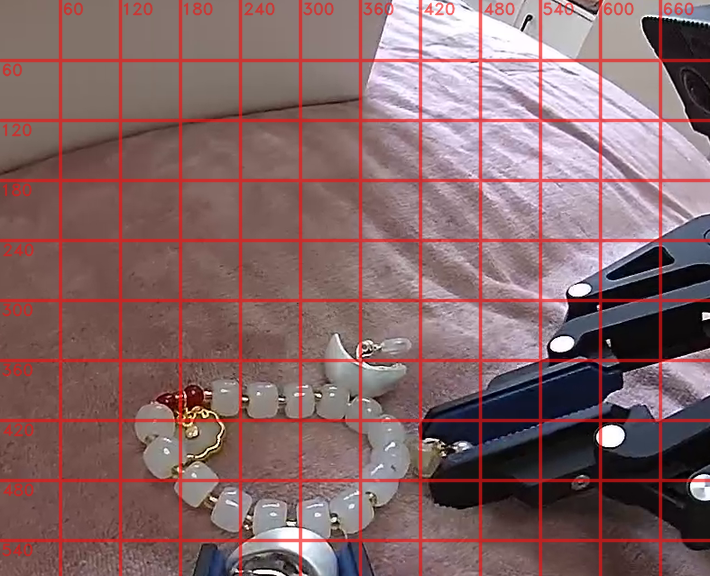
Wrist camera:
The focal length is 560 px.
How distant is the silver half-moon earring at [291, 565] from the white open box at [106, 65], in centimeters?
21
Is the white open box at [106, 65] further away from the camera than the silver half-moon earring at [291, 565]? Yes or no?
yes
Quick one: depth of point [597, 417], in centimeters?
13
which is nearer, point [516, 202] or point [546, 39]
point [516, 202]
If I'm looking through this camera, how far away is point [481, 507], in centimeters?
13
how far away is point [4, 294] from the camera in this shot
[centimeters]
15
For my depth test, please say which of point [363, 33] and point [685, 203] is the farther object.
point [685, 203]
